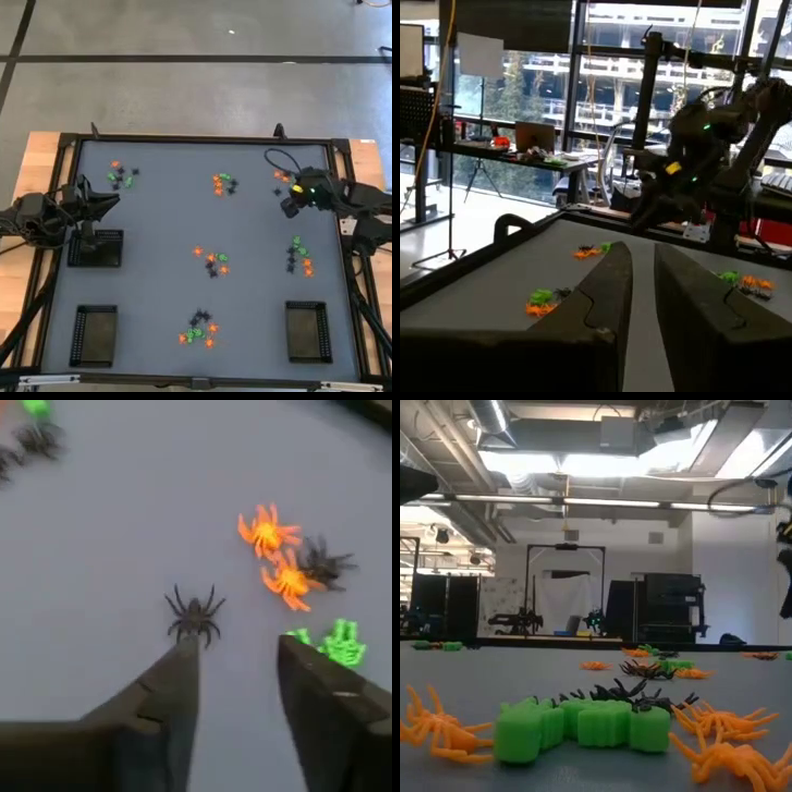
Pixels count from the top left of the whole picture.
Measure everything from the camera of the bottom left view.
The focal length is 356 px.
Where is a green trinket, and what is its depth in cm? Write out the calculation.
Position in the image: (335, 642)
Edges: (330, 631), (364, 654)
Apparent size = √((364 − 330)² + (654 − 631)²) = 41 px
Real size ≈ 1.9 cm
Depth = focal length × real size / apparent size = 356 × 1.9 / 41 = 16.5 cm
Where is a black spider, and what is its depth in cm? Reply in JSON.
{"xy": [192, 614], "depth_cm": 18.1}
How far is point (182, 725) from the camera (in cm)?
7.4
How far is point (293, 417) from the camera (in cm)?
23.5
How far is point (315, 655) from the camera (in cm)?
8.8
